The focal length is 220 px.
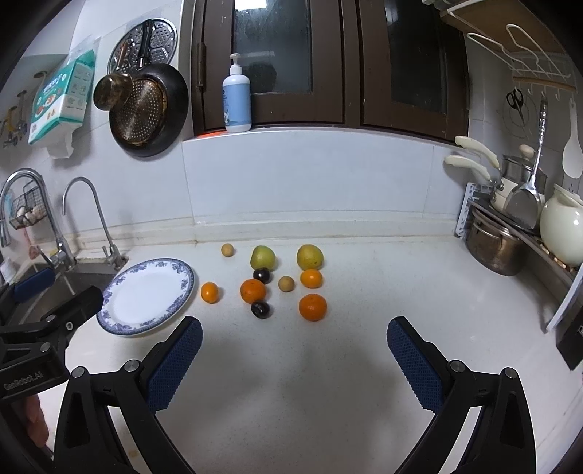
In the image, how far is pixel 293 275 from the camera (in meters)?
0.408

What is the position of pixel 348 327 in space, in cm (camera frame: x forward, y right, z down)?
(30.1, 7.6, 11.0)

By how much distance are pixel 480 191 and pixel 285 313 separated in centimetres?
58.8

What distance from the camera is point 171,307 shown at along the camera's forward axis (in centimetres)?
31.7

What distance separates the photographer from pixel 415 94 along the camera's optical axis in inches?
16.29

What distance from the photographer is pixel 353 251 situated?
0.478 metres

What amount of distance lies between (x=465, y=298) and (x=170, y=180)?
2.213 feet

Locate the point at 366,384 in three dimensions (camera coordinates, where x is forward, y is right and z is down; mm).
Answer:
(223, 85, 158)

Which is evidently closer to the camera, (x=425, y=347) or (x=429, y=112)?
(x=425, y=347)

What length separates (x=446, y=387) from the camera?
0.053 metres

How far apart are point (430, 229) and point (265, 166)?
453 millimetres

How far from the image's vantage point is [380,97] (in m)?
0.424

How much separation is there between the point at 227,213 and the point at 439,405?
0.518m

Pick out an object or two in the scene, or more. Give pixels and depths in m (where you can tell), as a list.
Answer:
- white jug [563, 229]
- blue-rimmed white plate [145, 295]: 0.346 m

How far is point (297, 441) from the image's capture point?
0.547 feet

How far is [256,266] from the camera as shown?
1.300 feet

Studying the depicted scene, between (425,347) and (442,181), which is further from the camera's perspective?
(442,181)

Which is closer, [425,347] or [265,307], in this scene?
[425,347]
